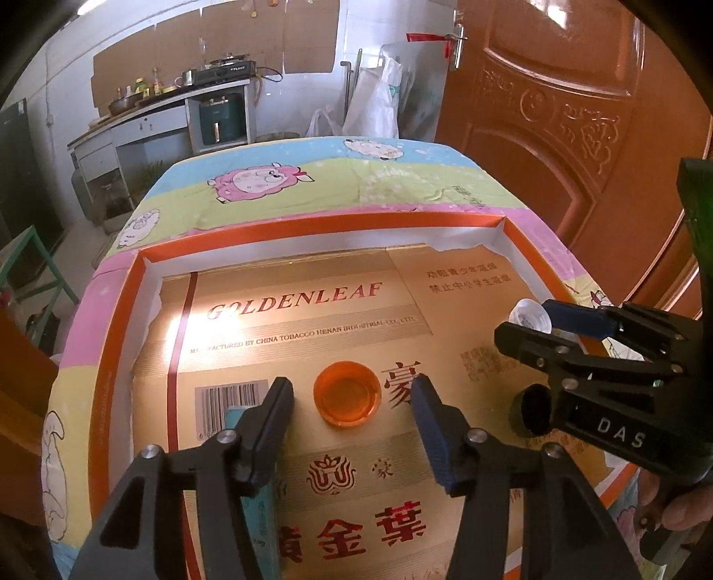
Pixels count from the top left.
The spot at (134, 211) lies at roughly 25.3 cm from the camera.
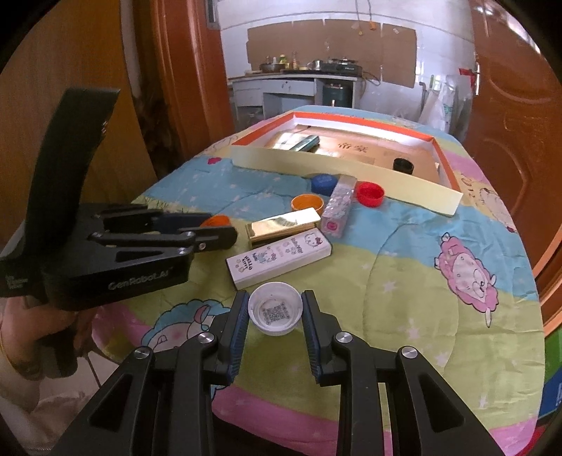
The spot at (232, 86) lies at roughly 176.3 cm from the camera.
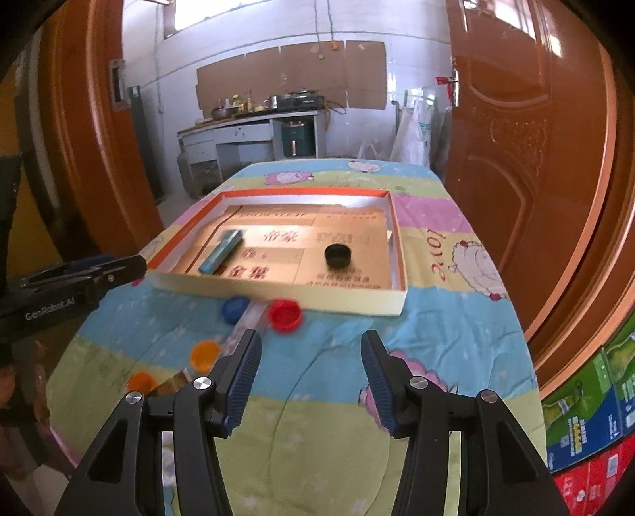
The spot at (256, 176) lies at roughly 57.4 cm from the camera.
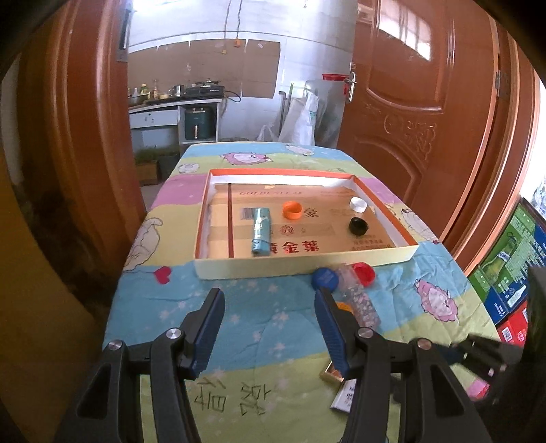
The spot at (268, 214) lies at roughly 29.2 cm from the camera.
